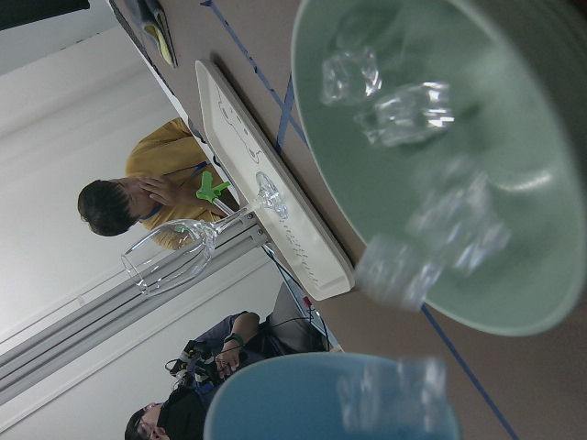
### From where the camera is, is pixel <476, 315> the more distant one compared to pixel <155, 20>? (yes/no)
no

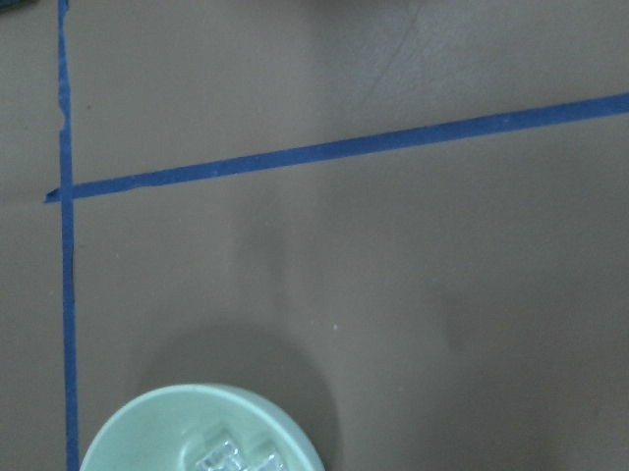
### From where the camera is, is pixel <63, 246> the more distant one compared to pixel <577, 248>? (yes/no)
yes

